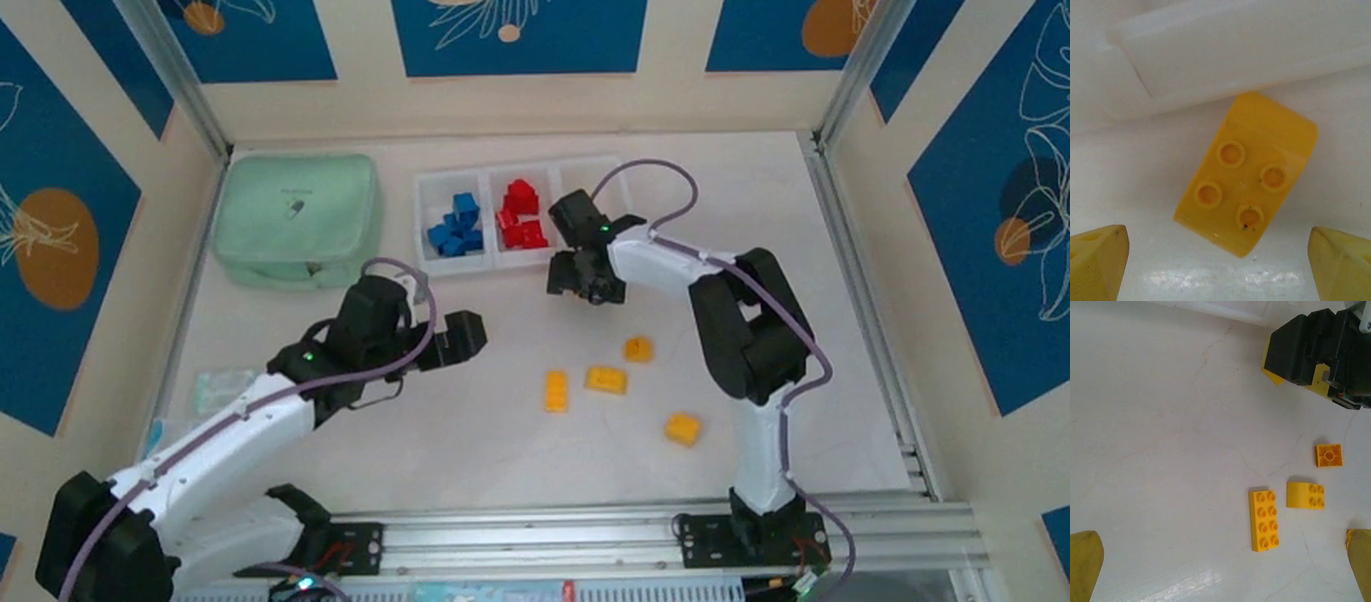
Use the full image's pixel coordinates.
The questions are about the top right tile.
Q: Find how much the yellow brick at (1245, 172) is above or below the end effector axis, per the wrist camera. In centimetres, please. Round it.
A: Moving 3 centimeters up aligns it.
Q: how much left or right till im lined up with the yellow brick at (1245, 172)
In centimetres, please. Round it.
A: 1 centimeter to the right or so.
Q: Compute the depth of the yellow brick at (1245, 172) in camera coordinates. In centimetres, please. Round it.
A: About 8 centimeters.
